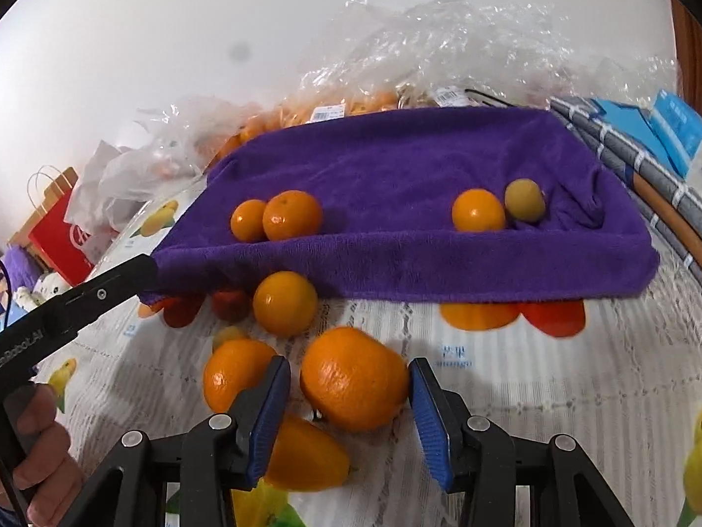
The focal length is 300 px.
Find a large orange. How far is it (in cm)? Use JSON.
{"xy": [354, 379], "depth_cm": 10.2}
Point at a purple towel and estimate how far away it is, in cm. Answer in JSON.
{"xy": [387, 177], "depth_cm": 24.5}
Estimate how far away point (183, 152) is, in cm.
31.3
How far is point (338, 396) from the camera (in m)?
0.101
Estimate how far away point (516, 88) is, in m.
0.270
